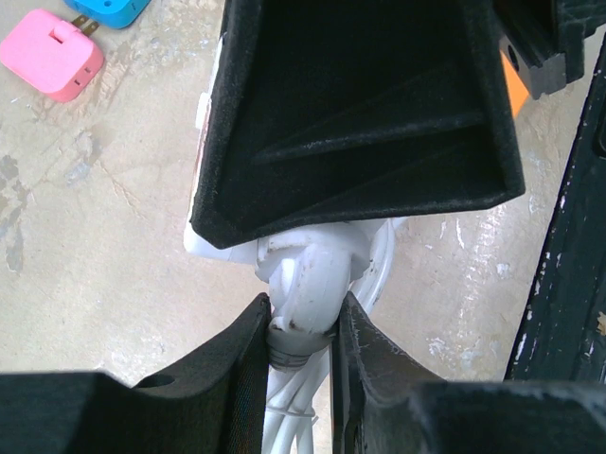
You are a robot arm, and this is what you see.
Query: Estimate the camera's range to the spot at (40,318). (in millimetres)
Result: 310 millimetres
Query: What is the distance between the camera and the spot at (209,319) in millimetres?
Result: 301 millimetres
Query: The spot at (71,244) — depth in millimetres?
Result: 318 millimetres
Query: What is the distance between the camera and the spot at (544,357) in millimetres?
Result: 277 millimetres
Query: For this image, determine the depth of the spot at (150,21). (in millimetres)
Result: 346 millimetres
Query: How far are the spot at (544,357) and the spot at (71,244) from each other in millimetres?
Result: 359 millimetres
